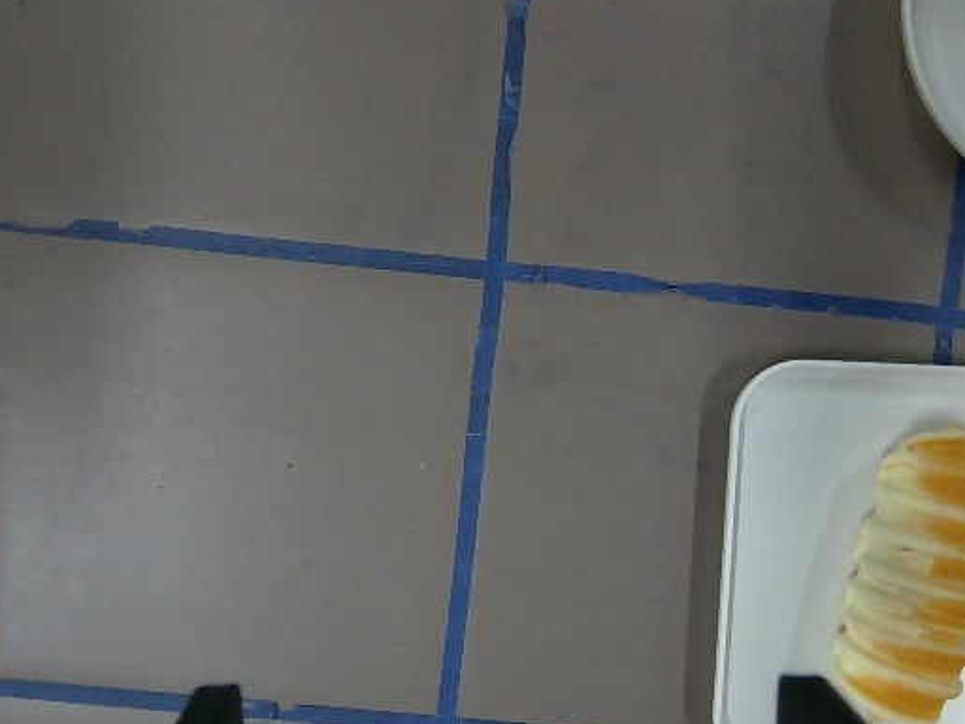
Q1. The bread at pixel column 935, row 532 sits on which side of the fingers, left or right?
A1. Right.

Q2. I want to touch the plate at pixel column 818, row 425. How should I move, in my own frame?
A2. 0.184 m right; 0.006 m up; 0.301 m forward.

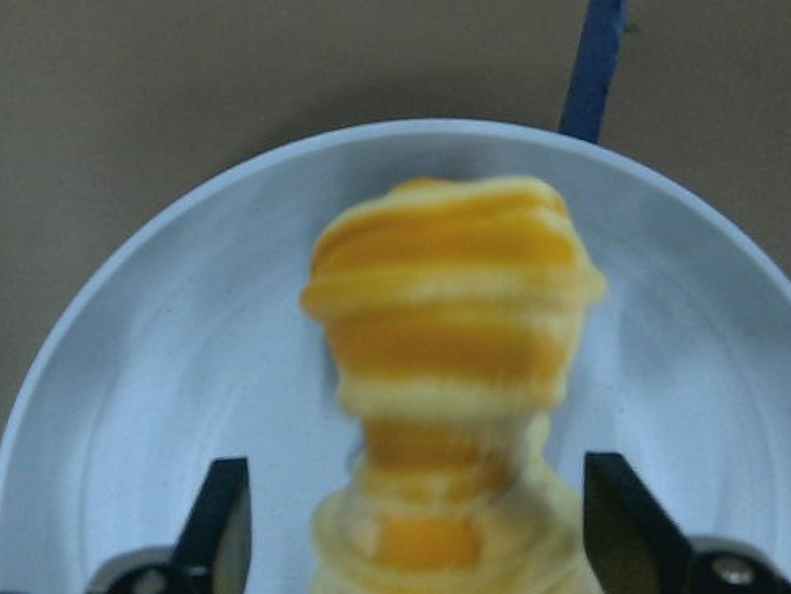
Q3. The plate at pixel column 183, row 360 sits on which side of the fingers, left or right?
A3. Left.

